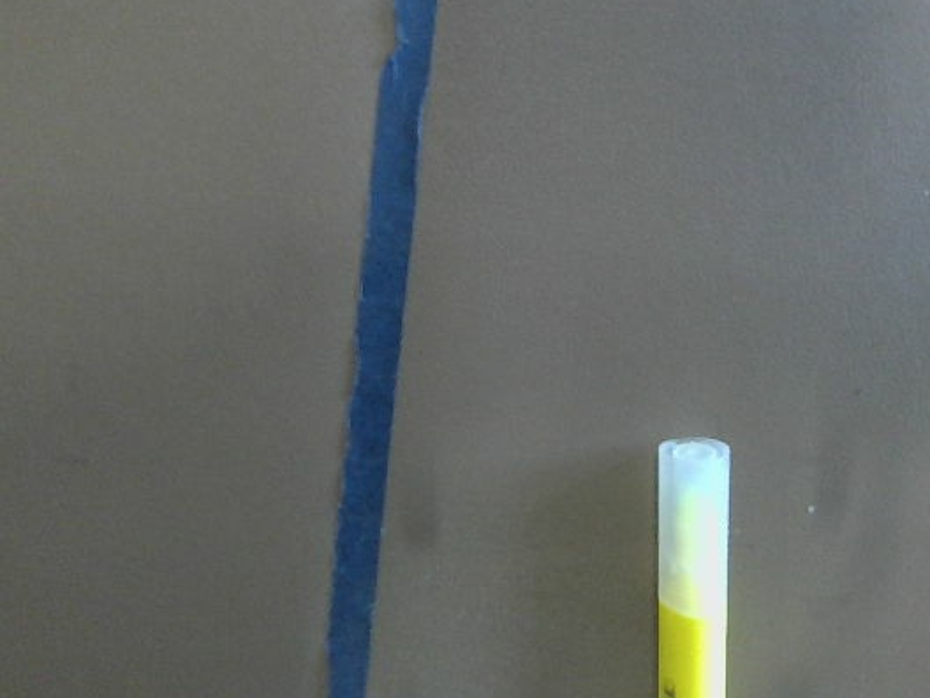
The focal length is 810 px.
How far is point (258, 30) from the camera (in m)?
0.166
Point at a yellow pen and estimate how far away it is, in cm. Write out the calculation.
Pixel: (694, 466)
Edge pixels: (659, 576), (726, 576)
Size in the image = 726 - 659 = 67 px
Actual size ~ 1.5 cm
Depth = focal length * actual size / size in the image = 810 * 1.5 / 67 = 18.1 cm
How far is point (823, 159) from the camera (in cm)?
17.8
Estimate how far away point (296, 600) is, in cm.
18.6
